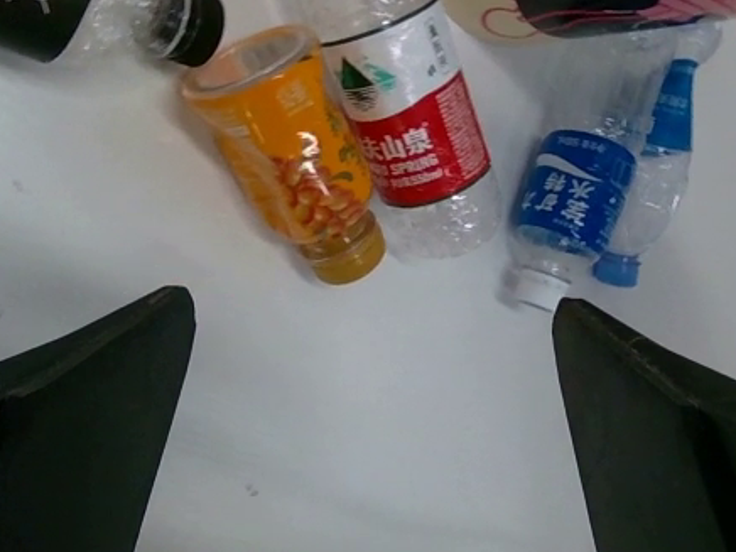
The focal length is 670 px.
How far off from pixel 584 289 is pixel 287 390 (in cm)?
27.0

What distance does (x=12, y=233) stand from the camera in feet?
0.86

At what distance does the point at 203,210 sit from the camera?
0.31 metres

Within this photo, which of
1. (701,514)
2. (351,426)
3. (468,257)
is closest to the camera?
(701,514)

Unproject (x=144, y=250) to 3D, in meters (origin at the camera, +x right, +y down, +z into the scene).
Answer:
(-0.098, -0.012, 0.297)

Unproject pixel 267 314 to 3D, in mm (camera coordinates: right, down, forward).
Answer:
(-51, 19, 342)

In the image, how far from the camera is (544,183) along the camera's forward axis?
417 millimetres

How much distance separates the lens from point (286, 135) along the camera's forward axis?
25.8 centimetres

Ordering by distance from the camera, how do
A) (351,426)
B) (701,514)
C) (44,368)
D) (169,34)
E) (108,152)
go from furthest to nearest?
(351,426) > (108,152) > (169,34) > (44,368) > (701,514)

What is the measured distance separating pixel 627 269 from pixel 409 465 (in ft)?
0.74

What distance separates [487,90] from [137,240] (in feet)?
0.77

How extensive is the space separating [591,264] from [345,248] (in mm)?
275

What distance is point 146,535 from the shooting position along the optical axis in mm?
323

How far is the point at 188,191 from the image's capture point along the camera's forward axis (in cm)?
30.3

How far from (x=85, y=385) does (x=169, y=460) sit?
235 millimetres

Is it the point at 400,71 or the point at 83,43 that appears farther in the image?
the point at 400,71

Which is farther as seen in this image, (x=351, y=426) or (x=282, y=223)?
(x=351, y=426)

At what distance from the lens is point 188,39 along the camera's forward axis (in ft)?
0.84

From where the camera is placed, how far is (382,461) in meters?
0.41

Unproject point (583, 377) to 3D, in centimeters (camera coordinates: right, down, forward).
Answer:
(4.1, 1.9, 12.6)

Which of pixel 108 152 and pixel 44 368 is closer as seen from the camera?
pixel 44 368

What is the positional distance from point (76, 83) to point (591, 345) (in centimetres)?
23.3

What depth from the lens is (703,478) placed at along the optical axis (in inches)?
3.01
